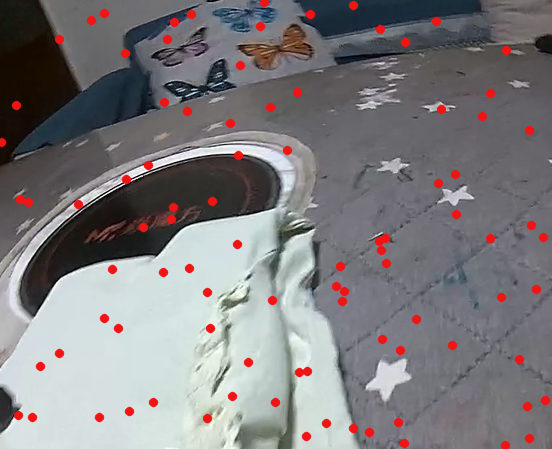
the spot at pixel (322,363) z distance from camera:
216 mm
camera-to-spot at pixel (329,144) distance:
448 mm
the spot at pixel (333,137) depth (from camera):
460 mm
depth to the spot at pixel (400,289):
263 mm
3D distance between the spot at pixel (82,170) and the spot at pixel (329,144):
334 mm
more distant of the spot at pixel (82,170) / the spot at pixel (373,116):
the spot at pixel (82,170)
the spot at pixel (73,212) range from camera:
512 mm
